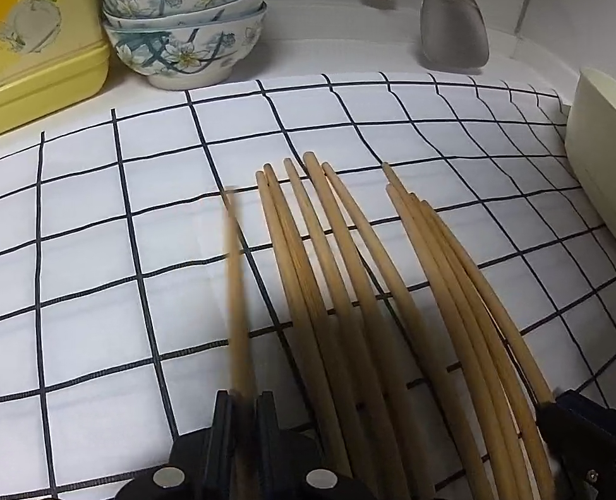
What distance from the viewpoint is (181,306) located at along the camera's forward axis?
14.2 cm

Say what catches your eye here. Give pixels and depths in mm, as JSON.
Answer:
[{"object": "checked cloth", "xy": [4, 287], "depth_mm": 133}]

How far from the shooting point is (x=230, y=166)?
0.649 ft

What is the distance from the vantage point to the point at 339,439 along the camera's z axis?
0.116 m

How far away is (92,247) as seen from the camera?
0.504 ft

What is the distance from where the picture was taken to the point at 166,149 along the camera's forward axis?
0.652 feet

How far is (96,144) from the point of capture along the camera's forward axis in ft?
0.629

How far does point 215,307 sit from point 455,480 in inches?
4.38

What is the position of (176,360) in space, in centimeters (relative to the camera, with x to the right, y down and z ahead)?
(-4.6, 3.9, 12.7)

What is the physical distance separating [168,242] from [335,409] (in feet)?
0.325

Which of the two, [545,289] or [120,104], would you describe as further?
[120,104]

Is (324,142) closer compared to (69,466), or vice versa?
(69,466)

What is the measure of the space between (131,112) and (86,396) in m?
0.170

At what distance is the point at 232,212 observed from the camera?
17.7 centimetres

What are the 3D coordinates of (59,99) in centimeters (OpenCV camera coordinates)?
(-17.3, -11.9, 22.6)

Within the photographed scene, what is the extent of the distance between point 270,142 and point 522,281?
0.155 meters

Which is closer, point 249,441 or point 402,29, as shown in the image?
point 249,441

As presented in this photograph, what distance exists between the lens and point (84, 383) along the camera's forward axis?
0.378 feet
